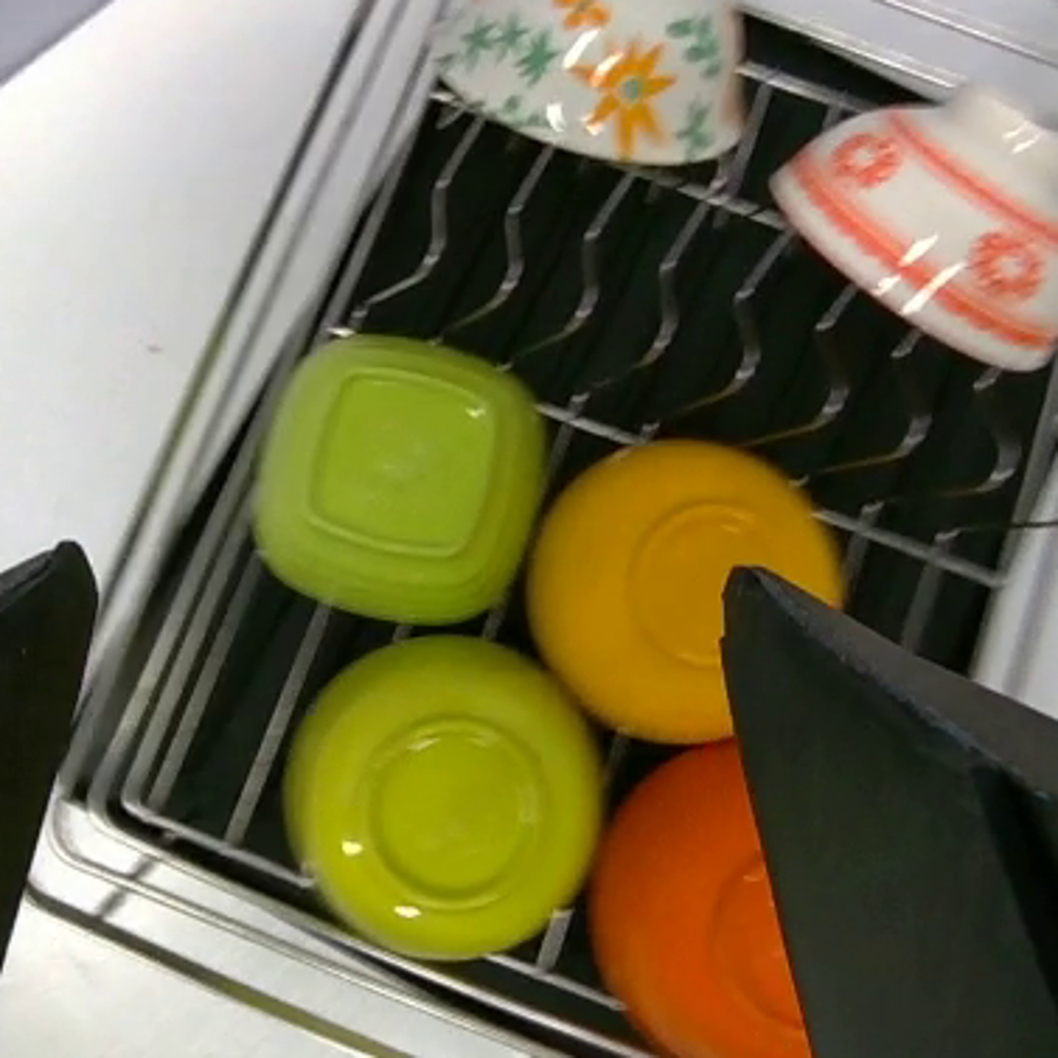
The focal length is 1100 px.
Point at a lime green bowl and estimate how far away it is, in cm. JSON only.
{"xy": [442, 781], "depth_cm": 35.3}
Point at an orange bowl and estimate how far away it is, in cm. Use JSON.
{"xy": [686, 930], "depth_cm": 34.8}
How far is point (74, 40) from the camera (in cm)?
50.9
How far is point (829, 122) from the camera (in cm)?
45.9
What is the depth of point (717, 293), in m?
0.45
